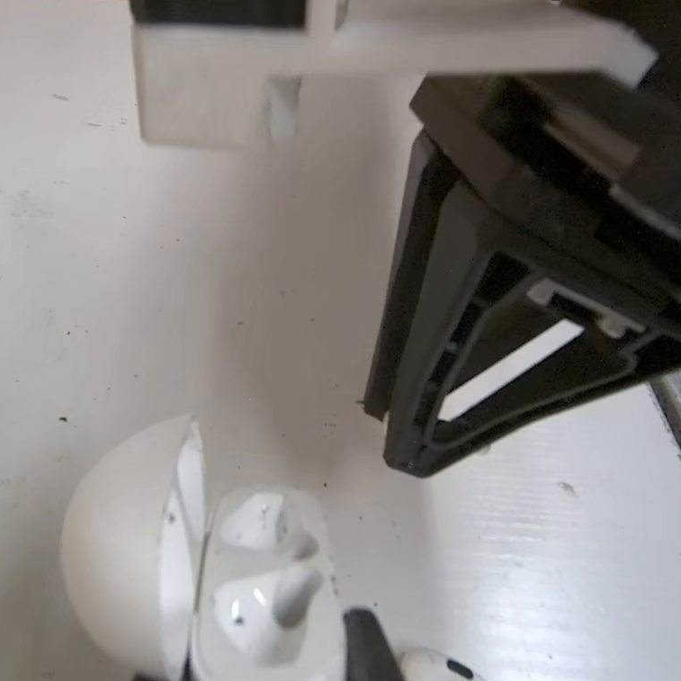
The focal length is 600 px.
1. Sorting items by how far they are from the camera, closest first, does the lid seen at <137, 506> come after the white earbud seen at <436, 675>?
No
2. Suppose the white earbud seen at <436, 675> stays put and the lid seen at <137, 506> gets nudged toward it. Seen from the camera, does the lid seen at <137, 506> slide right or left?
Right
3. Which appears later when sweeping across the photo from left to right, the lid seen at <137, 506> or the white earbud seen at <436, 675>?
The white earbud
4. If the gripper traveled in a straight line from the camera to each object, which trip would be shorter, the lid seen at <137, 506> or the white earbud seen at <436, 675>?
The lid
